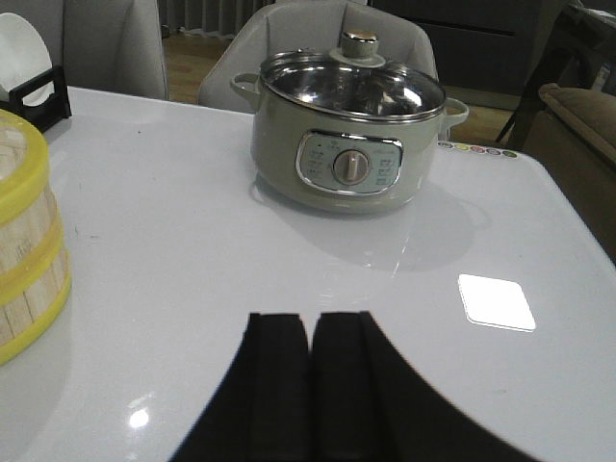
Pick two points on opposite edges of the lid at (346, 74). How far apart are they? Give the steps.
Actual size ~ 23.2 cm
Edges: (261, 68), (437, 81)
Size in the image = sqrt((437 - 261)**2 + (81 - 68)**2) = 176 px
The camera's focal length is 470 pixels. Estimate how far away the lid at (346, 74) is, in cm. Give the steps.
Distance = focal length * actual size / size in the image = 470 * 23.2 / 176 = 62.0 cm
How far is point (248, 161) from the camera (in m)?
0.698
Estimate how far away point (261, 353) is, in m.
0.097
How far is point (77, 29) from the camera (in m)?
0.932
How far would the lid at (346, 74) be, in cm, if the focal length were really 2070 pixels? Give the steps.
Distance = focal length * actual size / size in the image = 2070 * 23.2 / 176 = 272.9 cm
